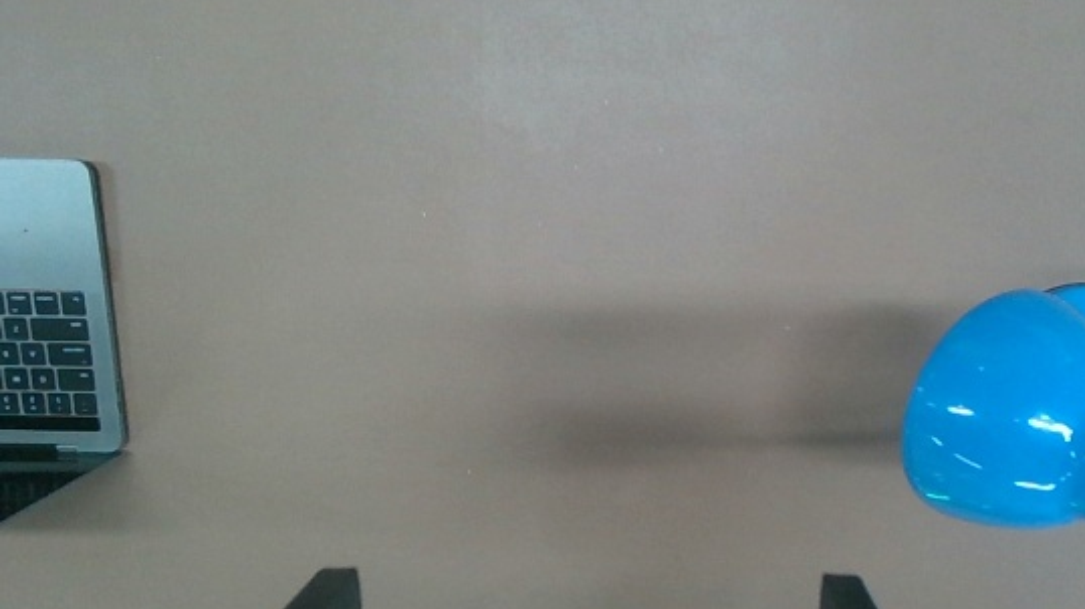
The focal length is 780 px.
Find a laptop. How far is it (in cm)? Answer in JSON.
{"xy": [61, 370], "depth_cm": 55.8}
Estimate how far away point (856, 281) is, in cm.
55.3
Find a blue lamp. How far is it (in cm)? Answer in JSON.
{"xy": [1045, 416], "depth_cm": 32.4}
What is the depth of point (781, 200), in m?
0.543
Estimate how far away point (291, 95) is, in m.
0.529
